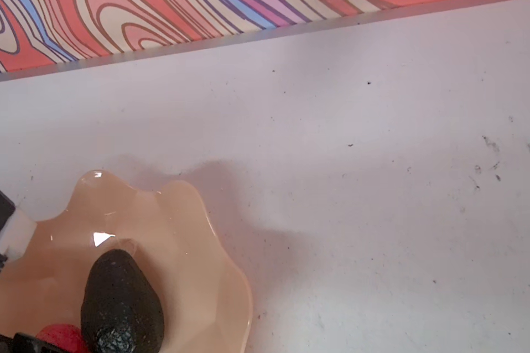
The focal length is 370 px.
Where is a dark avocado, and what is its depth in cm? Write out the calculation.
Location: (122, 315)
Edges: (83, 336), (153, 291)
Size in the image = √((153 − 83)² + (336 − 291)²) = 83 px
Real size ≈ 6.2 cm
Depth = focal length × real size / size in the image = 370 × 6.2 / 83 = 27.6 cm
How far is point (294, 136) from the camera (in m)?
0.37
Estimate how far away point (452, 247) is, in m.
0.28
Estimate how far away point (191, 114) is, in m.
0.42
